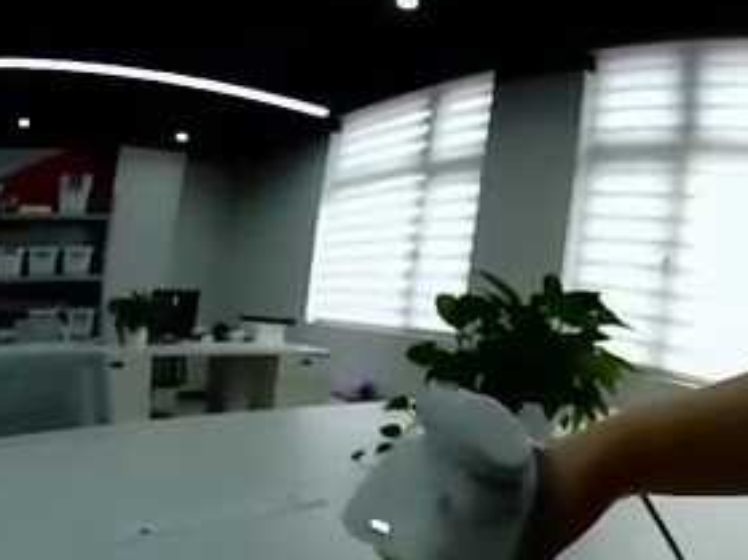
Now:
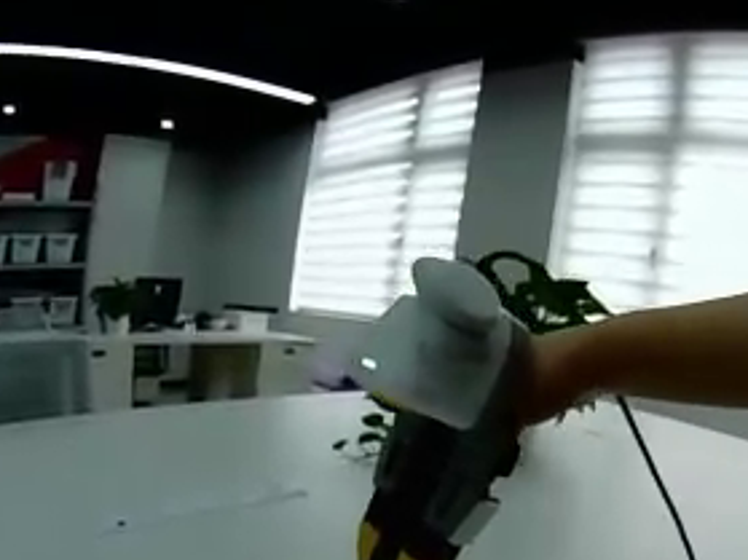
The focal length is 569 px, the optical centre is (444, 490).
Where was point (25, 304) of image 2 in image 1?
[42, 315]
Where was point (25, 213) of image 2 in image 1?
[42, 225]
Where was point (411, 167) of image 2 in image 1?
[425, 179]
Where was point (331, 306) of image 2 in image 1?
[347, 317]
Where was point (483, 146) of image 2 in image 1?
[497, 157]
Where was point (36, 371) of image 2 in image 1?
[55, 382]
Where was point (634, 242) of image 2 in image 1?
[647, 251]
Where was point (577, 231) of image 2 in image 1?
[591, 242]
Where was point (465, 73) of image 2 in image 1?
[477, 84]
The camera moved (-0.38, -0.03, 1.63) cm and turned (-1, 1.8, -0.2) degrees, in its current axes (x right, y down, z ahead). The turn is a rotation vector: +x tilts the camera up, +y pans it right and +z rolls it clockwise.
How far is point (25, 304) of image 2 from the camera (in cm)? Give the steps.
In image 1: (42, 315)
Lens distortion: too large to triangulate
Depth ≈ 321.2 cm
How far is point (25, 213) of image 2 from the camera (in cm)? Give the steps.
In image 1: (42, 225)
Lens distortion: too large to triangulate
Depth ≈ 329.7 cm
